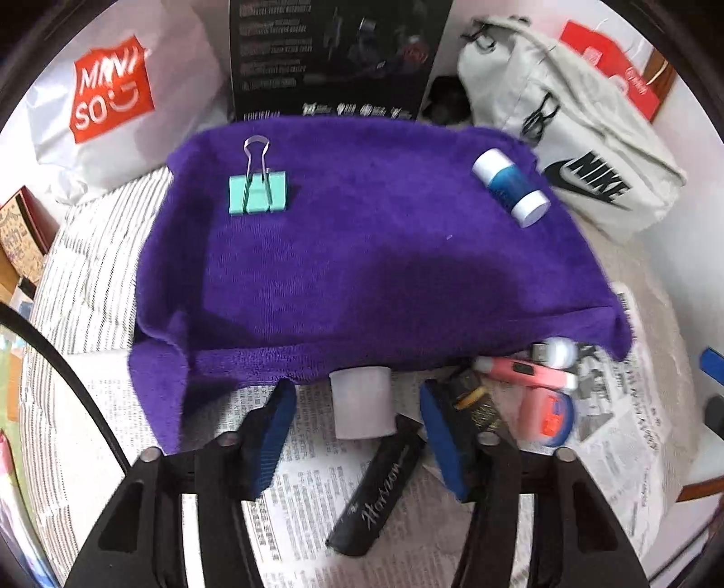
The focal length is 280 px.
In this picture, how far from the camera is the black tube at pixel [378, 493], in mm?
Estimated at 105 millimetres.
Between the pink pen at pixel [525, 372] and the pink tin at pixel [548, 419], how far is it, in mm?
Approximately 32 millimetres.
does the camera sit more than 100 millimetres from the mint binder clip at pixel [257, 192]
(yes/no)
yes
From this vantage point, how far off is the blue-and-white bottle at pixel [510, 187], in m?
Roughly 0.199 metres.
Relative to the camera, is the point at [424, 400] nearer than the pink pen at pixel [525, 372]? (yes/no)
yes
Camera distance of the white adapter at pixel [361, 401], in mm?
I'd estimate 109 millimetres.
